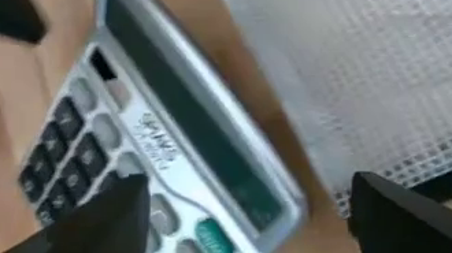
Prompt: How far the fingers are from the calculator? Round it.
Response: 7cm

